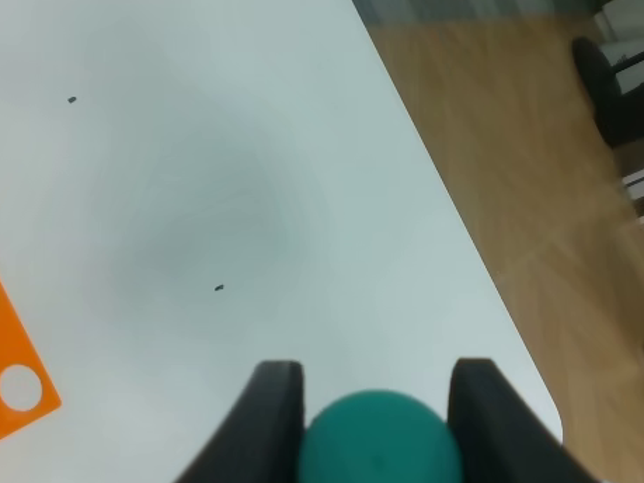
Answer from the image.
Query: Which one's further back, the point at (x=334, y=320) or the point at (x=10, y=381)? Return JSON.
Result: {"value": "point at (x=334, y=320)"}
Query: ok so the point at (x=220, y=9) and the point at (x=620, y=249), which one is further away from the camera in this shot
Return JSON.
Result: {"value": "point at (x=620, y=249)"}
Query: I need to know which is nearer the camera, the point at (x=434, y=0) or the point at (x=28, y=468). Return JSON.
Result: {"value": "point at (x=28, y=468)"}
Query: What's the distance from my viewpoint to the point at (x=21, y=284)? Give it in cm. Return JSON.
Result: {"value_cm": 38.5}
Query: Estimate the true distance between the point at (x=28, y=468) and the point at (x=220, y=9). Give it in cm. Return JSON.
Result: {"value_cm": 33.7}
